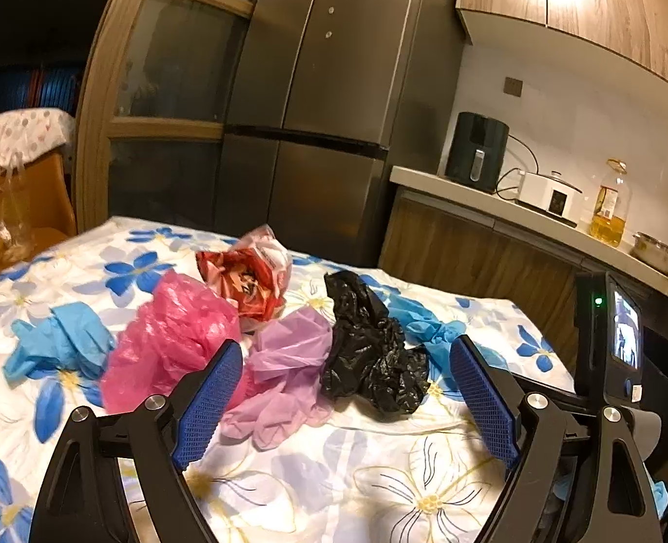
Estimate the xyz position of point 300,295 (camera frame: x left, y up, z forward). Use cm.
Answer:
(3.8, -2.7, 33.0)

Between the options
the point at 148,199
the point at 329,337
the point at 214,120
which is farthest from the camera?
the point at 214,120

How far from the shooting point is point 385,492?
0.137 m

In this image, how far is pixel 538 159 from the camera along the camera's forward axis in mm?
1025

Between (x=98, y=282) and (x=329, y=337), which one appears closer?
(x=329, y=337)

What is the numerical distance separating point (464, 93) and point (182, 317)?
4.878 ft

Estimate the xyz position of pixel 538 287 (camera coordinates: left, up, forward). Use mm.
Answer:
(-587, -50, 711)

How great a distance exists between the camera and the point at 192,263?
34.3 cm

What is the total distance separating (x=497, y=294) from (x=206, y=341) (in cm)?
84.3

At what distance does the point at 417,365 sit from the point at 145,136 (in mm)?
1139

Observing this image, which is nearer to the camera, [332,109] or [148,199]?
[332,109]

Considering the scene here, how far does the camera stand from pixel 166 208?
1.081 metres

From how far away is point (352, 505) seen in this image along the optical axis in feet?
0.417

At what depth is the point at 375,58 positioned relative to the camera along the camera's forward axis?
0.673m

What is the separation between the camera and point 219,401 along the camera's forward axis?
92 millimetres

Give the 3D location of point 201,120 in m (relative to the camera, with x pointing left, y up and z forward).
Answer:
(0.574, 0.639, 1.061)

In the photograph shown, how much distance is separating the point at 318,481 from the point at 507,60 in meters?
1.617

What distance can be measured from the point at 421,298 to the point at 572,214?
0.847 meters

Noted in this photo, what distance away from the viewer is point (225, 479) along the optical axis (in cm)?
12.6

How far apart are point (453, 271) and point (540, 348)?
51.9 centimetres

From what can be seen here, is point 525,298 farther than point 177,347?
Yes

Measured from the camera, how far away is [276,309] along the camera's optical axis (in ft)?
0.903

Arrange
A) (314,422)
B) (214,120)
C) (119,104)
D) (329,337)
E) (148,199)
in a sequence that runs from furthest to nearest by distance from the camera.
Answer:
(214,120), (148,199), (119,104), (329,337), (314,422)
